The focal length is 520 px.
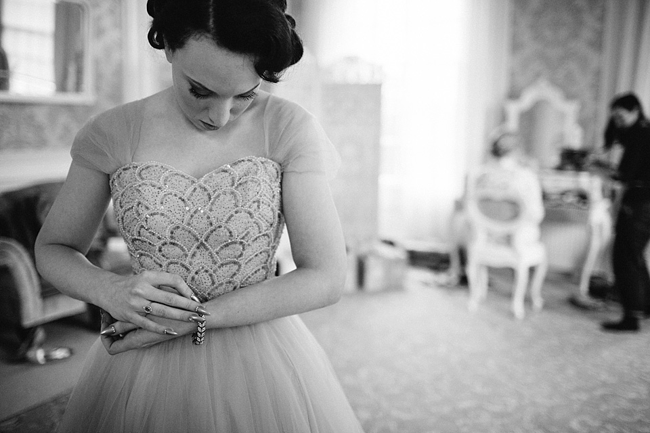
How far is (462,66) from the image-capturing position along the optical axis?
17.5 feet

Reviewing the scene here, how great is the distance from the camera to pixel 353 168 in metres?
4.55

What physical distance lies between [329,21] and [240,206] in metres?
5.44

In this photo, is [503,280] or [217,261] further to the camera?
[503,280]

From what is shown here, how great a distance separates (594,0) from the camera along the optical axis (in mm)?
4887

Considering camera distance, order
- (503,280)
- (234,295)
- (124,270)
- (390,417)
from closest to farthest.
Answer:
(234,295) < (390,417) < (124,270) < (503,280)

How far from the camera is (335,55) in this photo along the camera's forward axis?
5.99m

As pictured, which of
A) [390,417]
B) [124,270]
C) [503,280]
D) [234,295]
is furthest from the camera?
[503,280]

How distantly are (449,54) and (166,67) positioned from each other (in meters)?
2.79

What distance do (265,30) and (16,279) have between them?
106 inches

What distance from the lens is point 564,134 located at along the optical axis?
504cm

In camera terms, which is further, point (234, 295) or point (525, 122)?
point (525, 122)

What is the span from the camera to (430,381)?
282cm

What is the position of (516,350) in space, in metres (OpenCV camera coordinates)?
(1.19, 0.83, 3.23)

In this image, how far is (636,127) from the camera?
3.50 meters

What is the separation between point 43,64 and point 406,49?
3.42m

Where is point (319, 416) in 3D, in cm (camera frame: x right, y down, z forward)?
(-1, 39, 102)

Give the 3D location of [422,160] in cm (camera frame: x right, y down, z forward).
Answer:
(105, -60, 560)

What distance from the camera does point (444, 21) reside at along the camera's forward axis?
5.34 metres

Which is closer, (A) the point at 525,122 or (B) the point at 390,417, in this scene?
(B) the point at 390,417

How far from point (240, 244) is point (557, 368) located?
262cm

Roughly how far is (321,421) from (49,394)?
2.18 meters

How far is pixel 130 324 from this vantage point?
2.97 feet
